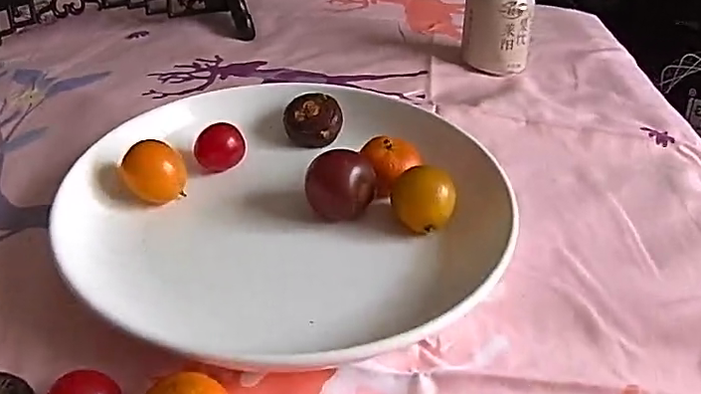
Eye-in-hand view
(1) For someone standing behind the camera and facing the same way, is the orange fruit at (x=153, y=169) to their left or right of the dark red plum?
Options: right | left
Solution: left
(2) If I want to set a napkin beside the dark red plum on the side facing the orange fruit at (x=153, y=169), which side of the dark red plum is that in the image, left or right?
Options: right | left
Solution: left
